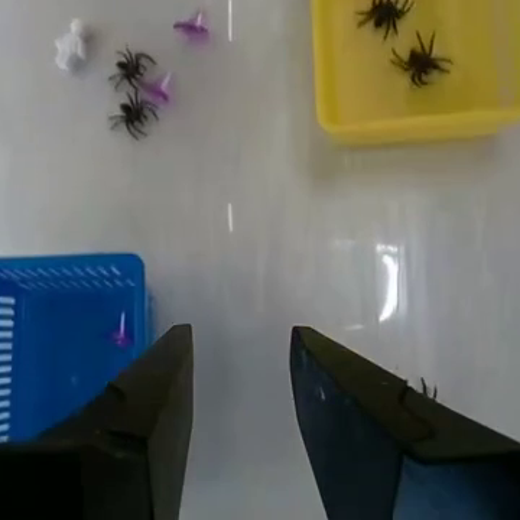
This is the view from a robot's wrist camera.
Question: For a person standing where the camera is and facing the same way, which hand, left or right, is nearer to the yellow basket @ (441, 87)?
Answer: Right.

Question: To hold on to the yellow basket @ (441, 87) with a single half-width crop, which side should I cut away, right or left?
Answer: Left.

